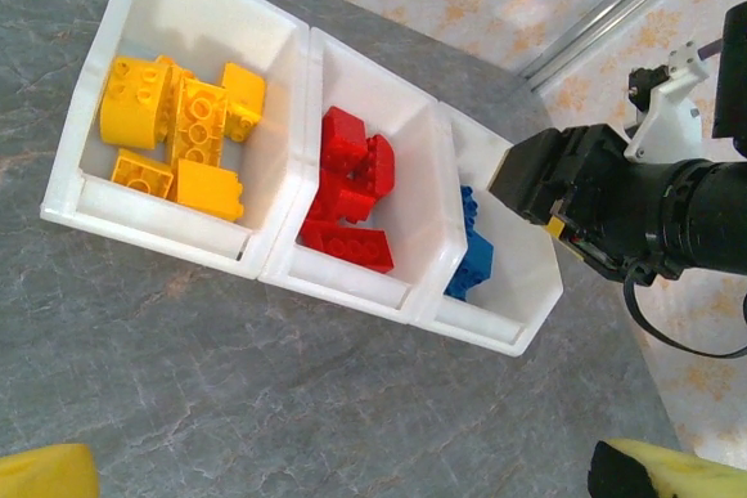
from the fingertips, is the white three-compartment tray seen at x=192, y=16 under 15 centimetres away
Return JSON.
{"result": false}
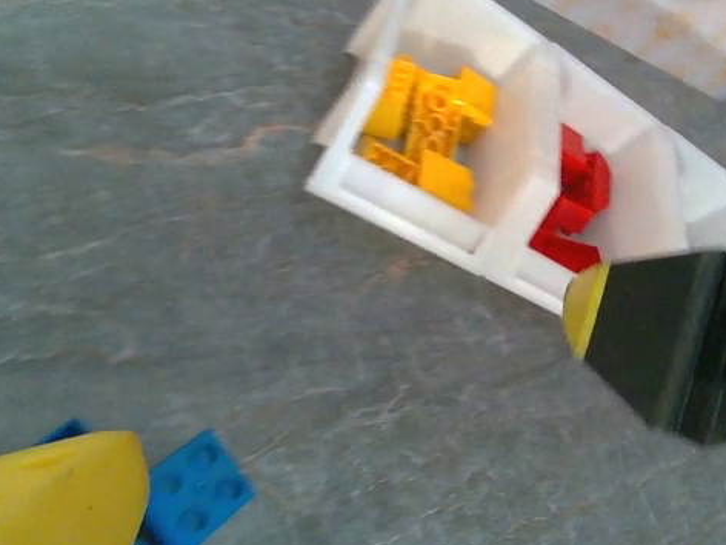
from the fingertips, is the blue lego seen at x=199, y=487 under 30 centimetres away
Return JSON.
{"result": true}
